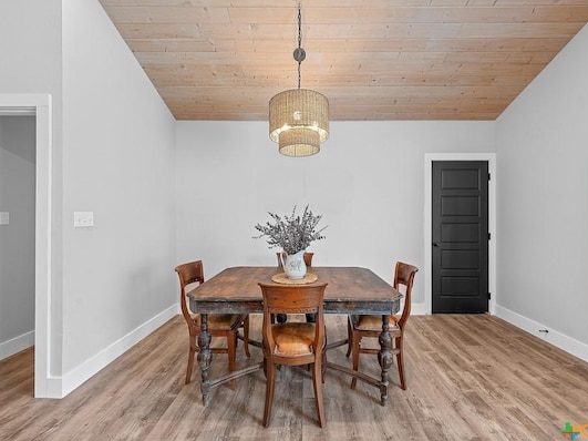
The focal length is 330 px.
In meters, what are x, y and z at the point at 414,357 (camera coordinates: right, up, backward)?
(1.10, -1.24, -2.97)

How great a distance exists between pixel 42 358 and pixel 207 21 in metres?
2.97

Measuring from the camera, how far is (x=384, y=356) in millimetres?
2139

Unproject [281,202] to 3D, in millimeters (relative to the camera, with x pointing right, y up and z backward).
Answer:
(-159, 246, -4429)

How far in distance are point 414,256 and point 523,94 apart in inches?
90.7

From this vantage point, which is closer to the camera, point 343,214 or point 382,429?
point 382,429

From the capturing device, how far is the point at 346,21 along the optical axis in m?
2.91

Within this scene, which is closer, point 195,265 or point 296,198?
point 195,265

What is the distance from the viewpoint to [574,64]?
306 cm

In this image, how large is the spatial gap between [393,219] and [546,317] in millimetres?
1937

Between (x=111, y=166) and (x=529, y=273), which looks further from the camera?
(x=529, y=273)

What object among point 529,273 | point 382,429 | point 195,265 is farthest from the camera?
point 529,273

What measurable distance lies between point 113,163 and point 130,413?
202 centimetres

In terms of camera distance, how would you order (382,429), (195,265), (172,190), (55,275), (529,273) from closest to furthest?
1. (382,429)
2. (55,275)
3. (195,265)
4. (529,273)
5. (172,190)

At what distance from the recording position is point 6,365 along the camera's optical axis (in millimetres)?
2848

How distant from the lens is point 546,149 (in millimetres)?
3439

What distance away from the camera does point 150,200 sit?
3723mm

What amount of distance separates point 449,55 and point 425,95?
621 mm

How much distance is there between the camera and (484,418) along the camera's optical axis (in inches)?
80.6

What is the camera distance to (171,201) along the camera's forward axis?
434cm

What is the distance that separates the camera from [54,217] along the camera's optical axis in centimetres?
237

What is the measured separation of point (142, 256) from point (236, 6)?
2.59 metres

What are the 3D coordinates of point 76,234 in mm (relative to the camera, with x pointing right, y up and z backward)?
(-1629, -104, -2515)
